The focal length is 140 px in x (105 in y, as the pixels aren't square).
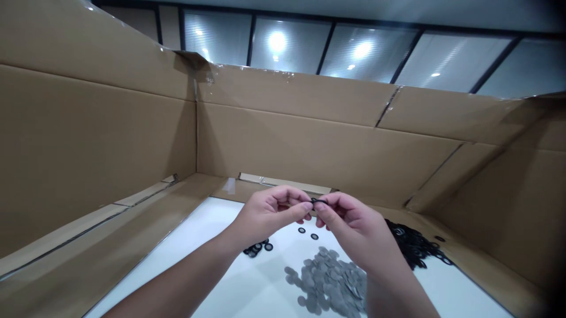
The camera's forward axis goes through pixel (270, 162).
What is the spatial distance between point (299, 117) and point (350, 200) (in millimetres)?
486

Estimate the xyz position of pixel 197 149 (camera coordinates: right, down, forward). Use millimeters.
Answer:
(-361, -84, 689)

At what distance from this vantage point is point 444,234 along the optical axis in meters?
0.552

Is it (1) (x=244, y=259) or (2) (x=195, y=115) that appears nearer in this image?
(1) (x=244, y=259)

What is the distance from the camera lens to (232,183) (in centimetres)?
68.0

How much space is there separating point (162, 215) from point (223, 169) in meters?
0.338

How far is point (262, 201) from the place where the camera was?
0.591ft

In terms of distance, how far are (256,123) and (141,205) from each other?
571 millimetres

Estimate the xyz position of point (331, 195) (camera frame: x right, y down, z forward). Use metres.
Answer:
(0.081, 0.060, 0.185)

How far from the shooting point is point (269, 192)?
0.612ft

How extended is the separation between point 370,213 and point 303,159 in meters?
0.485

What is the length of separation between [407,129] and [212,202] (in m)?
0.810

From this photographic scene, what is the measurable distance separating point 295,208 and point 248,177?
1.951ft

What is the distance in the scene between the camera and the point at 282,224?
16.5 cm

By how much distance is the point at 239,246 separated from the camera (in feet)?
0.555

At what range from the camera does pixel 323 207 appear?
17.6 cm

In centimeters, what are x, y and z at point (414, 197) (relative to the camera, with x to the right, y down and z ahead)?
(67.5, 22.6, 65.4)

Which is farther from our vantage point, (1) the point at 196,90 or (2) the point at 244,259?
(1) the point at 196,90

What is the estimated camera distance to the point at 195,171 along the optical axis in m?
0.743

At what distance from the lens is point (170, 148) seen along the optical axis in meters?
0.551
